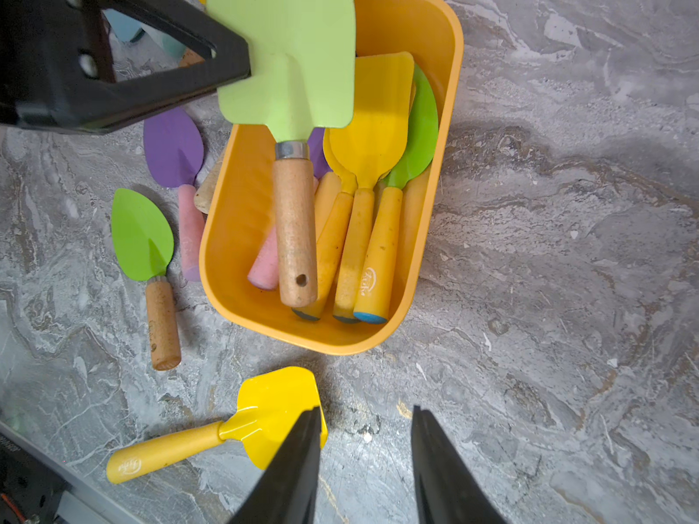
Input: How far is the fingertip position from the yellow shovel seen at (276,395)? Answer in a sentence.
Output: Measured at the fingertips, my distance to the yellow shovel seen at (276,395) is 0.182 m.
Input: If the end effector travels 0.21 m straight along where it's pointed, does it stop short of the purple shovel seen at (174,148)?
Output: yes
Input: Where do I need to move, side to side and up and down, to be pointing at the purple shovel seen at (174,148)? Answer in a sentence.
Output: Lining up the fingers on the purple shovel seen at (174,148) means moving them 0.216 m left and 0.045 m up.
